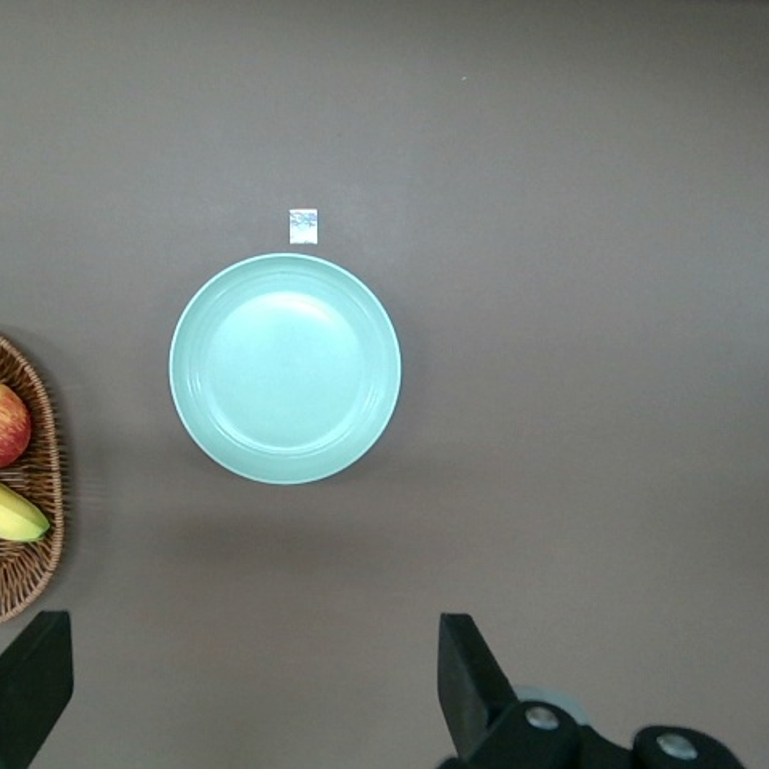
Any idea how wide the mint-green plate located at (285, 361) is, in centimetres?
approximately 19.6 centimetres
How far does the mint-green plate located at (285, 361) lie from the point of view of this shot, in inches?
approximately 21.6 inches
